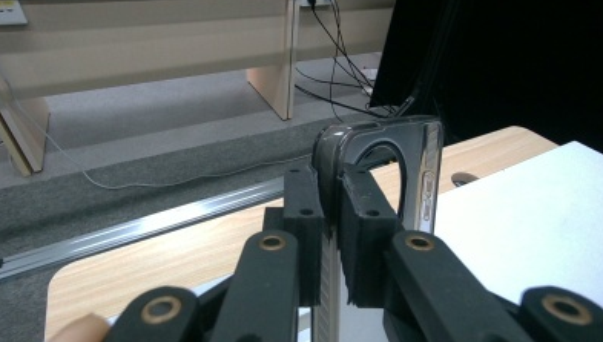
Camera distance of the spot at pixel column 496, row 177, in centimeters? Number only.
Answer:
49.2
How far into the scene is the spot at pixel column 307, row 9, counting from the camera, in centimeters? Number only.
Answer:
152.9
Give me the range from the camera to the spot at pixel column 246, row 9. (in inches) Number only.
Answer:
56.2
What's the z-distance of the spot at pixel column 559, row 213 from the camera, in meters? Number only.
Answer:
0.439
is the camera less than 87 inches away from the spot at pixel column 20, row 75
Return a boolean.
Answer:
true
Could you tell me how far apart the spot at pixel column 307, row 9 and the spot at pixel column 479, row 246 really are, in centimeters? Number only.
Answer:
142.3
